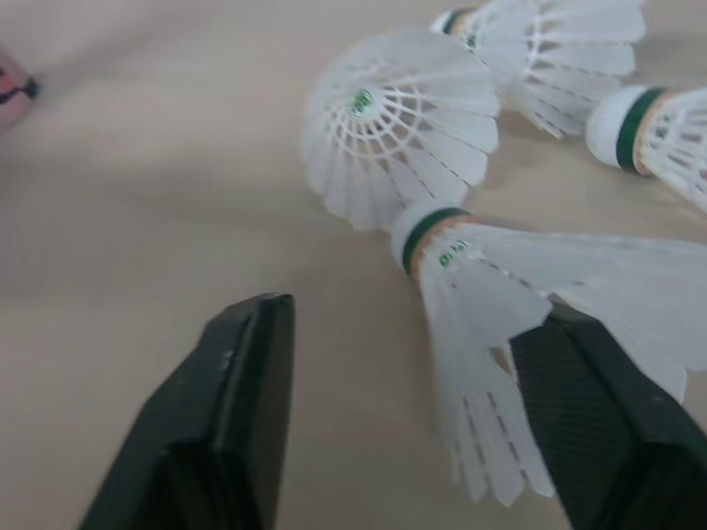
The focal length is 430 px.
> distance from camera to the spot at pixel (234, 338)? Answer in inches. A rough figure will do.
3 inches
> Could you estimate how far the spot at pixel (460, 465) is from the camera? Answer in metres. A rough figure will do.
0.09 metres
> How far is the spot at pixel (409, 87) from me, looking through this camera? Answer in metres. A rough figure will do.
0.16 metres
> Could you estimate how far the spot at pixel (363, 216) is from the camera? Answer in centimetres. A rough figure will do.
16 centimetres
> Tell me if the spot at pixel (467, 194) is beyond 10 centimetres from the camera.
yes
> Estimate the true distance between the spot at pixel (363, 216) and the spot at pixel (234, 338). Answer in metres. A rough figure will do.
0.10 metres
